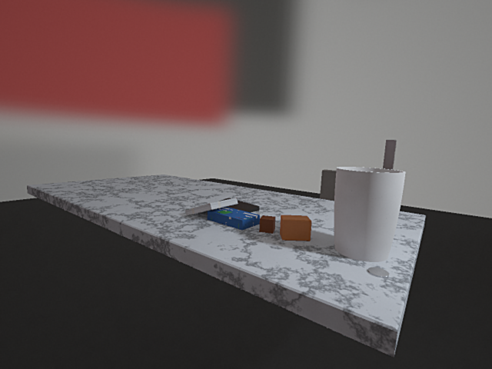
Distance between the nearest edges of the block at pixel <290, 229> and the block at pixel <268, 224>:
1.3 cm
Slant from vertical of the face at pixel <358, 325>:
0 deg
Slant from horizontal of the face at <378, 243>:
84 deg
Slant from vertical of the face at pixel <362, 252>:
7 deg
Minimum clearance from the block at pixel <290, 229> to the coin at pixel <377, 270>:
11.2 cm
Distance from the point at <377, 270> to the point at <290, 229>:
14.6 cm
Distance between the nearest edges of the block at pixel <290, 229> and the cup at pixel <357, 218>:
3.7 cm
